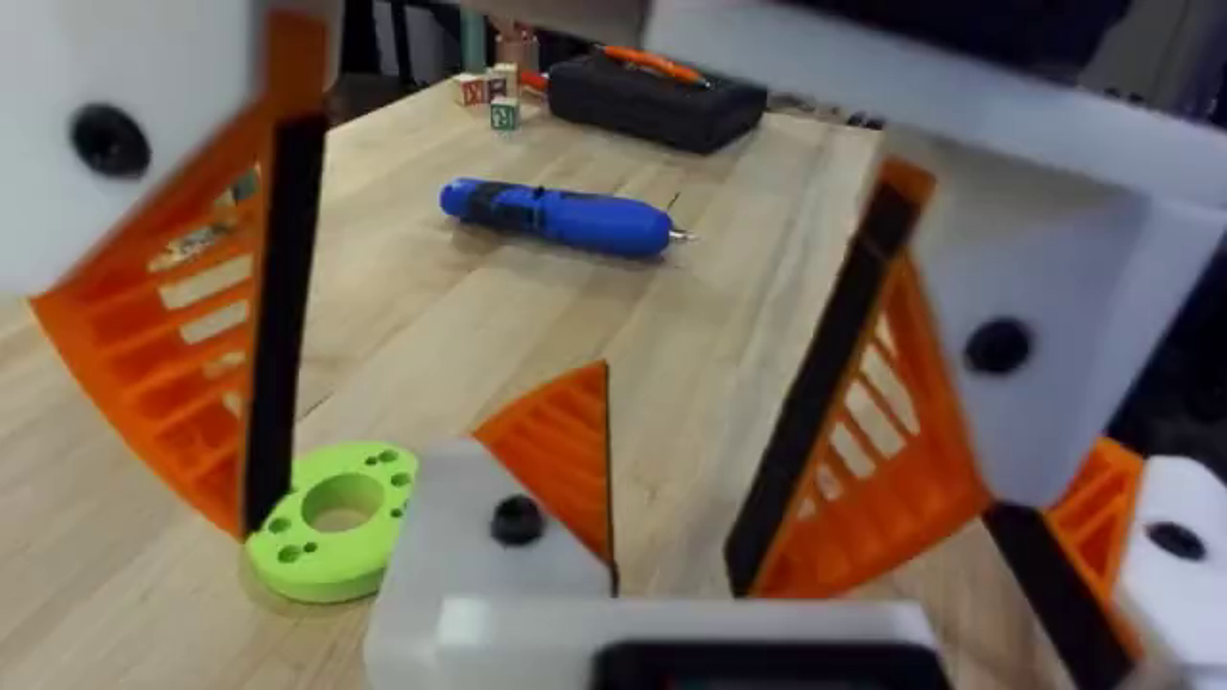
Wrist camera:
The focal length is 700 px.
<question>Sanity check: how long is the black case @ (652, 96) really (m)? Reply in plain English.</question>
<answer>Around 0.259 meters, longest side.</answer>
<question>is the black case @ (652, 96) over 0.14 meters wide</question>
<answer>no</answer>
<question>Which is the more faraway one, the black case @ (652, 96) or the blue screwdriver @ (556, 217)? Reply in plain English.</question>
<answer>That's the black case.</answer>
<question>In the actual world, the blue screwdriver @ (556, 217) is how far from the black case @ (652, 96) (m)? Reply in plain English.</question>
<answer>About 0.299 meters, straight-line.</answer>
